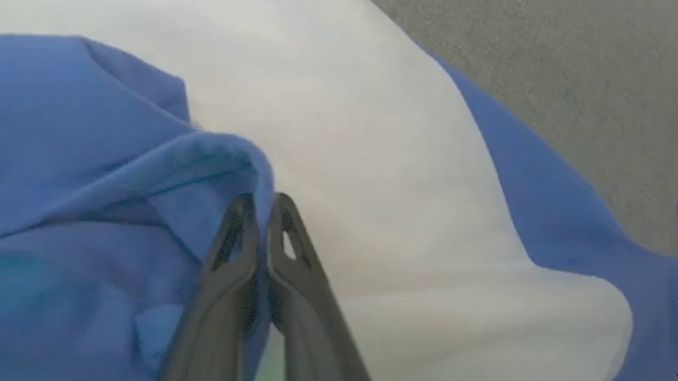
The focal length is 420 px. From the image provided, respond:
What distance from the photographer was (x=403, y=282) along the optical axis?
13.7 centimetres

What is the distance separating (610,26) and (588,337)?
0.597 ft

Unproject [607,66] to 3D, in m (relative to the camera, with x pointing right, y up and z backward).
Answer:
(0.131, 0.062, -0.219)

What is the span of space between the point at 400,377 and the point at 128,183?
0.289ft

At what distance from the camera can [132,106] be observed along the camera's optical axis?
9.6 cm

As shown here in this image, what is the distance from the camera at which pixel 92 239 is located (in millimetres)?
99

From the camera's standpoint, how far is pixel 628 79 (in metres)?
0.218

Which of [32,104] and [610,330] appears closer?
[32,104]

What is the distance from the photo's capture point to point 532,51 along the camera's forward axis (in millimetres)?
210

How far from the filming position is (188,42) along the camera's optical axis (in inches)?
5.92

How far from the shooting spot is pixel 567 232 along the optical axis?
15.6 cm

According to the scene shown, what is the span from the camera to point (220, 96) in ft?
0.482

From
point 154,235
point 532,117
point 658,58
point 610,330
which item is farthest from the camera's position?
point 658,58

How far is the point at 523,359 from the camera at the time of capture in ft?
0.407

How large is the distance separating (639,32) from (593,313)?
184 millimetres

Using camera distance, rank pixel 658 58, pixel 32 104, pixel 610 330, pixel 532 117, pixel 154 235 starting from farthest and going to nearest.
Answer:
pixel 658 58 → pixel 532 117 → pixel 610 330 → pixel 154 235 → pixel 32 104

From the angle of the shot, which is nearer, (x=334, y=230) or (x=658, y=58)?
(x=334, y=230)

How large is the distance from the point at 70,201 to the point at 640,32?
28.3 centimetres

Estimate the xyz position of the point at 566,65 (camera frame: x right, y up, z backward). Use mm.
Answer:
(108, 60, -211)

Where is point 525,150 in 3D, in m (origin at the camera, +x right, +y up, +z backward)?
(0.066, 0.015, -0.160)

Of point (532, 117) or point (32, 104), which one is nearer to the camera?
point (32, 104)

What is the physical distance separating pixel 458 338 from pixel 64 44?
128 mm

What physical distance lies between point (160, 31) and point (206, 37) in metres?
0.019
